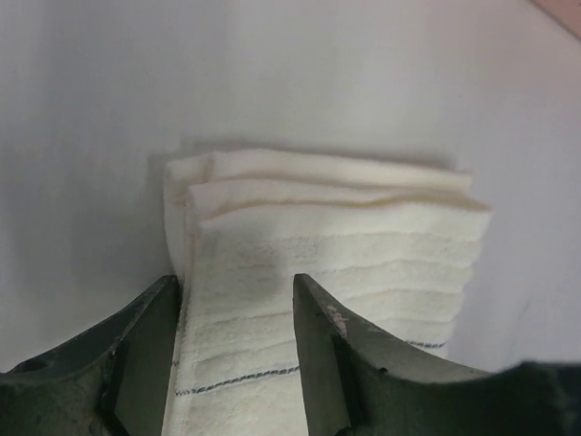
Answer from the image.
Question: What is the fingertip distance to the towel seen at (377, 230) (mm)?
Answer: 67

